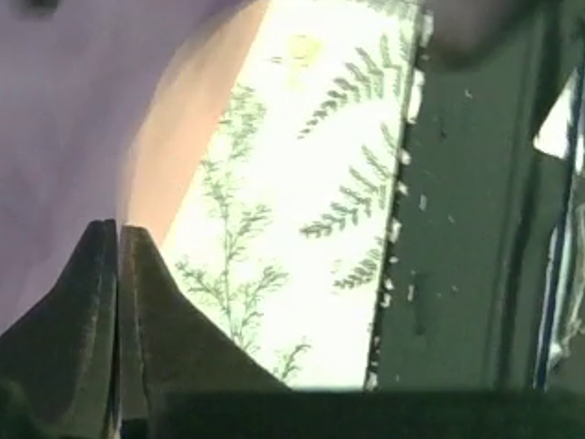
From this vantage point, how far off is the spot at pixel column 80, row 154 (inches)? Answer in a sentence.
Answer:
The z-distance from the camera to the spot at pixel column 80, row 154 is 8.6 in.
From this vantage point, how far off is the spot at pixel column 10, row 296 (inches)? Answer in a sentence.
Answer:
The z-distance from the camera to the spot at pixel column 10, row 296 is 8.4 in.
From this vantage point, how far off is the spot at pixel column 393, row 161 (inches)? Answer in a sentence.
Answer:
The z-distance from the camera to the spot at pixel column 393, row 161 is 10.2 in.
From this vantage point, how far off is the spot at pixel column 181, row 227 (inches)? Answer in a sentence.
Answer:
The z-distance from the camera to the spot at pixel column 181, row 227 is 9.1 in.
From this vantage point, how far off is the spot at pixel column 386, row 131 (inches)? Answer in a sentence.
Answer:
The z-distance from the camera to the spot at pixel column 386, row 131 is 10.1 in.
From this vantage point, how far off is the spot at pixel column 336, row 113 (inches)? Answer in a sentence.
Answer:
The z-distance from the camera to the spot at pixel column 336, row 113 is 9.8 in.
